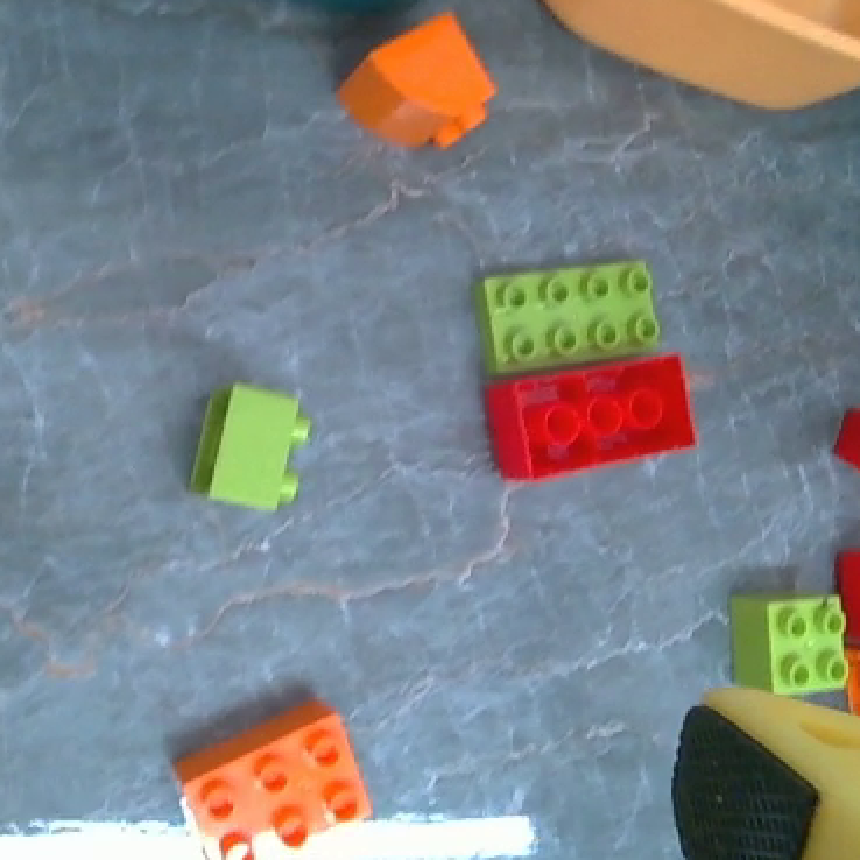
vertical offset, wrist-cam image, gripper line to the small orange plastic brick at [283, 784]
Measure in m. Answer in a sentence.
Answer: Move 0.136 metres down.
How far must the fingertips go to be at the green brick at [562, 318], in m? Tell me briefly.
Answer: approx 0.235 metres
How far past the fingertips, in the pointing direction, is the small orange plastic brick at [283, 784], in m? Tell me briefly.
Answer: Approx. 0.111 metres.
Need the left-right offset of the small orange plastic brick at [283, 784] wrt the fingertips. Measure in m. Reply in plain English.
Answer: 0.009 metres left to line up with the small orange plastic brick at [283, 784].
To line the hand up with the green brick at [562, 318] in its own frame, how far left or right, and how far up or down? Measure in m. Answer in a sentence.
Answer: In gripper coordinates, pointing the fingers straight at the green brick at [562, 318] calls for a shift of 0.081 metres right and 0.039 metres down.
